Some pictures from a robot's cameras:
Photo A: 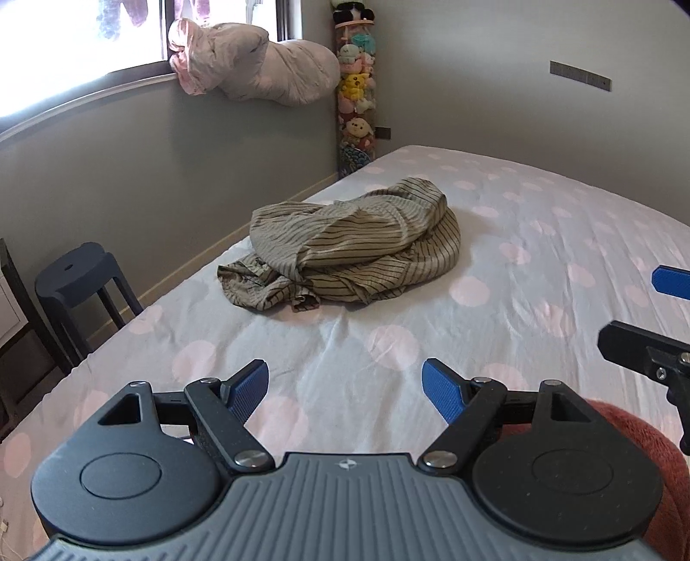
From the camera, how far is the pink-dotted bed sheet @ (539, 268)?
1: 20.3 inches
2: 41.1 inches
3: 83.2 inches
1
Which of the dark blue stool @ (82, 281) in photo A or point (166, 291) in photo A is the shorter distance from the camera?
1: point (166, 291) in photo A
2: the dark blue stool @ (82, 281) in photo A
2
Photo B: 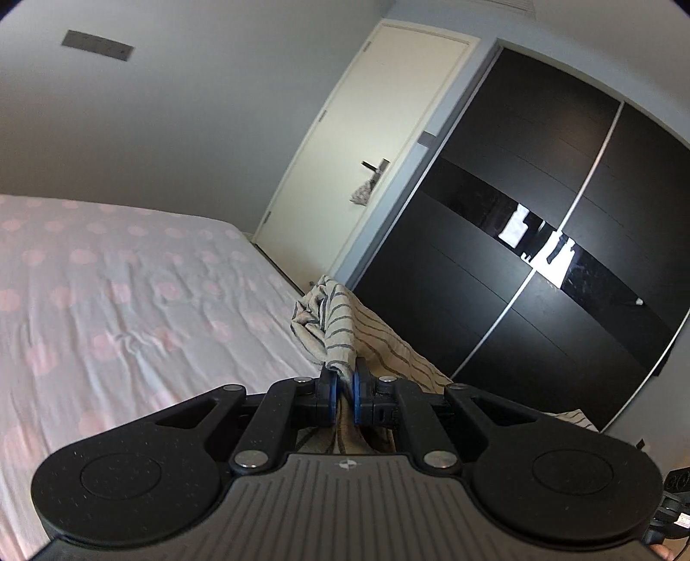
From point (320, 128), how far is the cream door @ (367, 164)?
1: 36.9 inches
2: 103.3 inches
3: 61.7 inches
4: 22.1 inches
4
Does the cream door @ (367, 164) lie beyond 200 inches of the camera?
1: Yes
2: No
2
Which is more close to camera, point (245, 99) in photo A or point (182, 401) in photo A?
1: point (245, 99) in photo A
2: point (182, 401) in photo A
2
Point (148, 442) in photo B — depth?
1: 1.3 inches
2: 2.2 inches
2
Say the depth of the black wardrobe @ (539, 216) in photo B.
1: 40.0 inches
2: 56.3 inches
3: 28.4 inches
2
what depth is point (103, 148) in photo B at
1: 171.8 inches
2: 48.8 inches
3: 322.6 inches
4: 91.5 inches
2
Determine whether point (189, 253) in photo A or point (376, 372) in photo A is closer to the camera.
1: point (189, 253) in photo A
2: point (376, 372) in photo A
2
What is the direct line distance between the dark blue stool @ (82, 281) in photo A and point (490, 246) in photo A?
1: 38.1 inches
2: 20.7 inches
1
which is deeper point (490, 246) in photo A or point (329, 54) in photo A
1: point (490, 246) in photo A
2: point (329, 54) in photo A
2
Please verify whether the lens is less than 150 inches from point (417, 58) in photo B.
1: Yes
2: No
1
